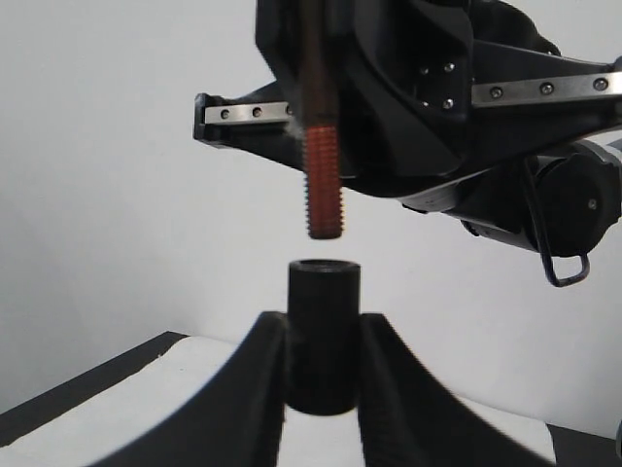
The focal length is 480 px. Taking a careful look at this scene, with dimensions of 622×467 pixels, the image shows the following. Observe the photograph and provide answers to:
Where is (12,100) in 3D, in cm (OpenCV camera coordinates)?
(-53.7, -20.1, 86.8)

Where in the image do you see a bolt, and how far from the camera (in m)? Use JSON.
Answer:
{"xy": [320, 186], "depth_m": 0.114}

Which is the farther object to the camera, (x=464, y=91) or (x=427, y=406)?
(x=464, y=91)

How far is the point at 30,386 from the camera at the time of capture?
1.038 meters

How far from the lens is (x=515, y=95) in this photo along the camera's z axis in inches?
6.19

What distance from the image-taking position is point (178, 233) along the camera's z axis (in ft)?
2.740

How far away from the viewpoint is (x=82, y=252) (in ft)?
2.977

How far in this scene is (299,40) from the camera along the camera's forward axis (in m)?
0.115

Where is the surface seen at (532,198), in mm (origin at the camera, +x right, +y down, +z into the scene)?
(108, -7, 236)

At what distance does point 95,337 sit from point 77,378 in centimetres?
25.6

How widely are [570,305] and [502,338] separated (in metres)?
0.100

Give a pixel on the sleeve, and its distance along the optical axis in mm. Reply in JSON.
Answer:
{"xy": [323, 322], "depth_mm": 104}

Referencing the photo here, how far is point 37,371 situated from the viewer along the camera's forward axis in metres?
1.014

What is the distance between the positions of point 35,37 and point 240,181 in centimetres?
43.7

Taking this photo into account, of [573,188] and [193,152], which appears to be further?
[193,152]

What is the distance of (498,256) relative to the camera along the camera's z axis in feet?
2.203

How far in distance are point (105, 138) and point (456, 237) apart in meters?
0.603

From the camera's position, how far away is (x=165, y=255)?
85.3cm

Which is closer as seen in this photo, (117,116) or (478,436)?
(478,436)
